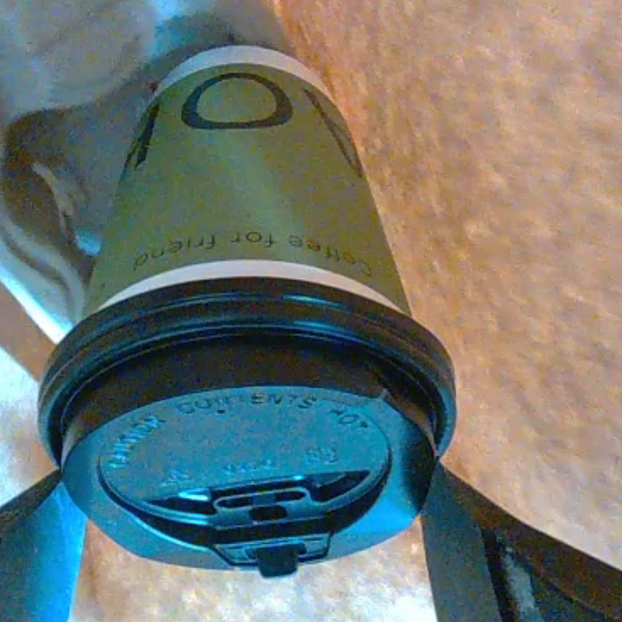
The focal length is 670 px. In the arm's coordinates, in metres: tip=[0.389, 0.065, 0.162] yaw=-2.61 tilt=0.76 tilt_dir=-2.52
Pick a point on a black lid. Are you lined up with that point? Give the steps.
Black lid: pixel (260, 422)
Going straight down, the gripper lands at: (253, 479)
Error right in the picture ≈ -0.010 m
Error up in the picture ≈ 0.040 m
Picture right, in the arm's axes = (cos(yaw), sin(yaw)) = (cos(-2.61), sin(-2.61)) = (-0.862, -0.507)
Picture up, in the arm's axes = (-sin(yaw), cos(yaw)) = (0.507, -0.862)
Move = error right × picture right + error up × picture up = -0.010 × (-0.862, -0.507) + 0.040 × (0.507, -0.862) = (0.029, -0.029) m
Goal = tip + move = (0.389, 0.065) + (0.029, -0.029) = (0.418, 0.036) m
Distance to move = √(0.029² + (-0.029)²) = 0.041 m
Lined up (within 0.02 m)? 0.041 ≥ 0.02, so no
